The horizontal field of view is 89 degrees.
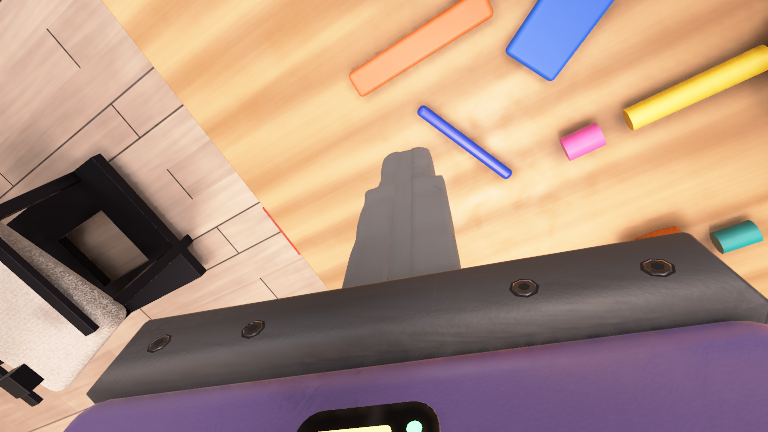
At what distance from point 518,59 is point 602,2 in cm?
6.3

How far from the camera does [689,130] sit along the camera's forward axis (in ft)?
1.02

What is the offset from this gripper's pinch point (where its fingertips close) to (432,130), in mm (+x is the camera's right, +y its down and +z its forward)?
(29, -54, 156)

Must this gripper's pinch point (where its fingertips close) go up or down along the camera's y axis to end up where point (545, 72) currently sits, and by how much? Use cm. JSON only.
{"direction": "up", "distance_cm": 8.9}

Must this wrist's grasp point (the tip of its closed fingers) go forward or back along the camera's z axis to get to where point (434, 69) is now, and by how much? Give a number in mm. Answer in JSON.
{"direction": "forward", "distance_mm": 133}

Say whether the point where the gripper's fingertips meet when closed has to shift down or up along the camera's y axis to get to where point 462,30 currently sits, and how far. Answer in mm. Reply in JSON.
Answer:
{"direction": "up", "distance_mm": 119}

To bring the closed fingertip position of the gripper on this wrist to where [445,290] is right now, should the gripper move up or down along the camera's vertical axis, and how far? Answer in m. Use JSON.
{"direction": "down", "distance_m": 0.033}

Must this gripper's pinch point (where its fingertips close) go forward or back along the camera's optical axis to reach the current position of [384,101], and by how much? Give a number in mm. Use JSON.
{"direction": "forward", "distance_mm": 151}

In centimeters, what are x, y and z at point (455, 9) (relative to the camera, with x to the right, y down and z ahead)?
(5.2, -15.1, 28.8)

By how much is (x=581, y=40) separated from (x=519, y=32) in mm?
45

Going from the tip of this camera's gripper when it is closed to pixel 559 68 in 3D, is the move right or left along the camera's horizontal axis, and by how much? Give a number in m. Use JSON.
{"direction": "right", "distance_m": 0.120}

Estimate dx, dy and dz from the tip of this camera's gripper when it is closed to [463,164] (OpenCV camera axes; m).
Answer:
(0.058, -0.026, 0.167)

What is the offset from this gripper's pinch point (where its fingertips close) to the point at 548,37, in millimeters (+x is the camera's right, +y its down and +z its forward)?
(108, -111, 104)

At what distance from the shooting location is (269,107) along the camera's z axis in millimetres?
352

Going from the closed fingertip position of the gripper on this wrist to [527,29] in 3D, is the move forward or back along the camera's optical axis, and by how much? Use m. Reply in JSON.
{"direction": "forward", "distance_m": 0.103}

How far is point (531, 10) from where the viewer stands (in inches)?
11.19

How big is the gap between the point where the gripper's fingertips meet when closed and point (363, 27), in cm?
18.2

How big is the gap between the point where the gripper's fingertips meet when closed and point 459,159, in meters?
0.18

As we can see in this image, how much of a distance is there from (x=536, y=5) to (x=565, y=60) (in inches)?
1.78

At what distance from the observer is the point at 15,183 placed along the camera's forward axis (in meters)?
1.51
